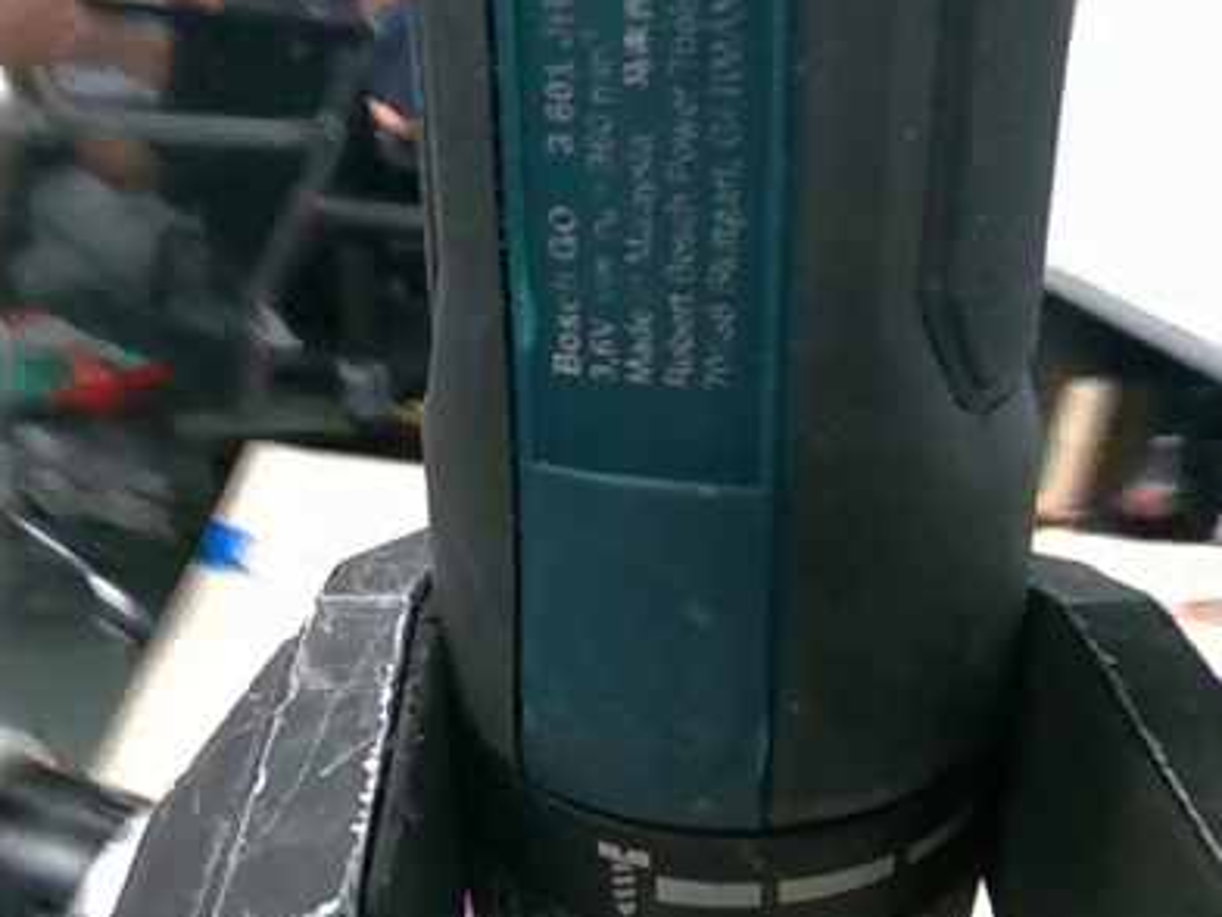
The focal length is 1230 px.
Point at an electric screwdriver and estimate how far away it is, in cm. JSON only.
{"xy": [743, 82], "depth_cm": 5.7}
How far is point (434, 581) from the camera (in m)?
0.075
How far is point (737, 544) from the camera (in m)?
0.063
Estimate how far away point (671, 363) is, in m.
0.061
